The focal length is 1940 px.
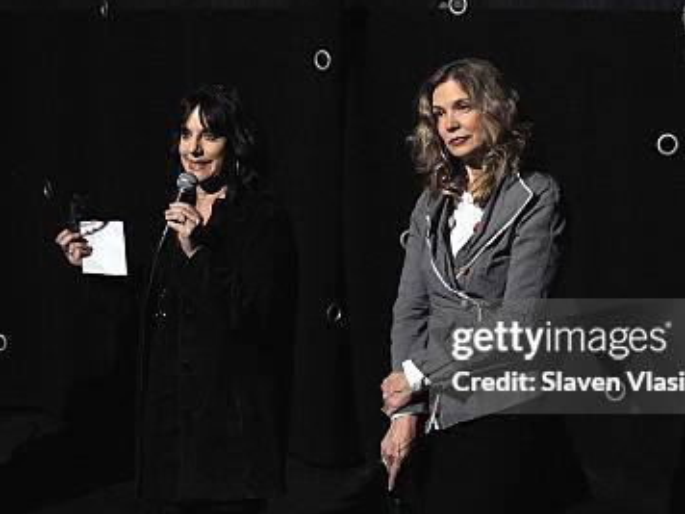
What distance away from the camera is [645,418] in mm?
6412

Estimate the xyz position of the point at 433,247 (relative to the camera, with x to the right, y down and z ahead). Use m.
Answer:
(0.22, -0.02, 4.70)

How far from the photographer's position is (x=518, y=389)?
4.54 m

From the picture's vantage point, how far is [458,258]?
4644 mm

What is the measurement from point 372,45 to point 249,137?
6.44 feet

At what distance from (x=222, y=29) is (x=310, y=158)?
0.62m

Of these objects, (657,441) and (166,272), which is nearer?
(166,272)

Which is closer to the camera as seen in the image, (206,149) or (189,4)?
(206,149)

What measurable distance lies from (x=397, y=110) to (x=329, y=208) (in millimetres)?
429

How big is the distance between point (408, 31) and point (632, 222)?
40.9 inches

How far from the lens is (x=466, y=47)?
6594 mm

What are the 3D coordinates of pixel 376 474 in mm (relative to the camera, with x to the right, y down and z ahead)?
(118, 766, 6835)

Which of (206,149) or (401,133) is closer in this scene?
(206,149)

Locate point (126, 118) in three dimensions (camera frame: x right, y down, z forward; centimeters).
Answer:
(-82, -53, 735)

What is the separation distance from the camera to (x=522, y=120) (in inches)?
184

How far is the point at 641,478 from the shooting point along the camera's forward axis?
6422mm

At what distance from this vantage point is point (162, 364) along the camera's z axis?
5031 mm

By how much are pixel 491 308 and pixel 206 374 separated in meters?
0.83

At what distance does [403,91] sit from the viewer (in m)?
6.77

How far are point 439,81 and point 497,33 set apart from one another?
1.92 m

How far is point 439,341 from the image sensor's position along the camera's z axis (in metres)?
4.67
